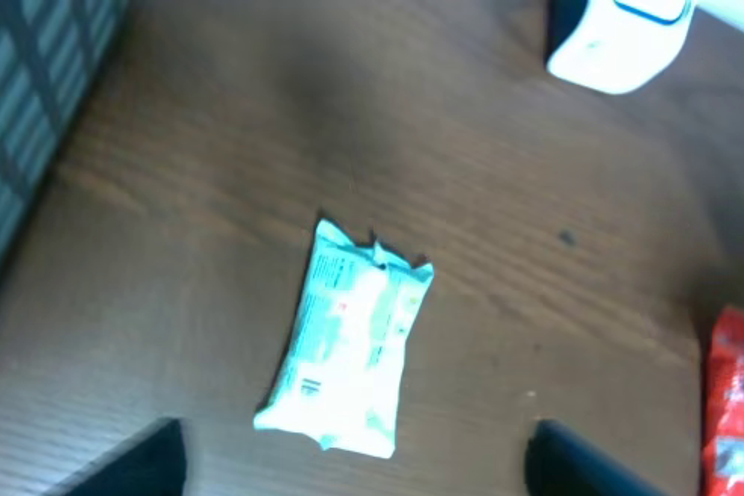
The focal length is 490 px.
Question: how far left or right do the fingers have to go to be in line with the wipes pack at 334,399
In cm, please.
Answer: left by 1.1 cm

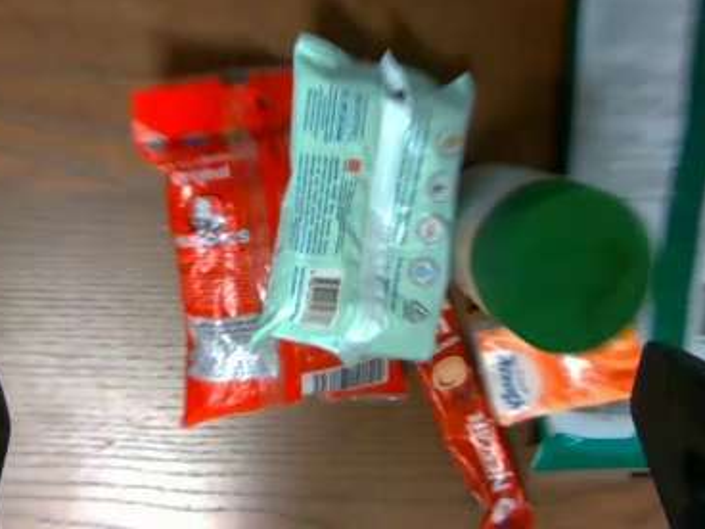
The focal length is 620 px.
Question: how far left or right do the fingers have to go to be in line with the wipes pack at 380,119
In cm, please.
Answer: right by 3.0 cm

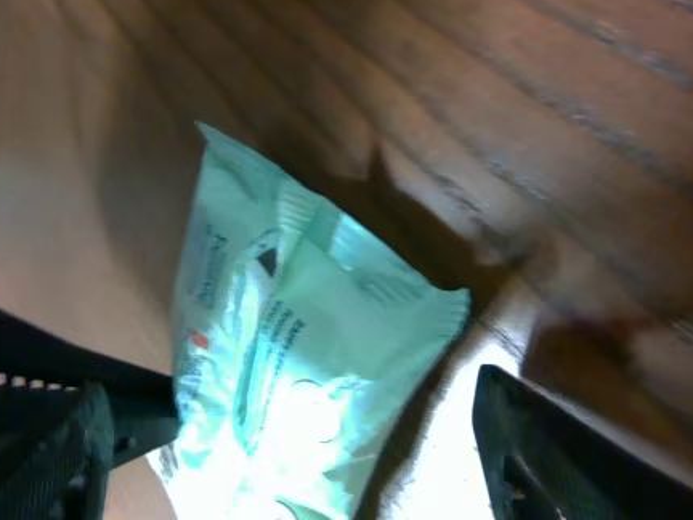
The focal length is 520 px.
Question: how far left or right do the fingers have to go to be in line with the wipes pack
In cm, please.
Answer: right by 0.8 cm

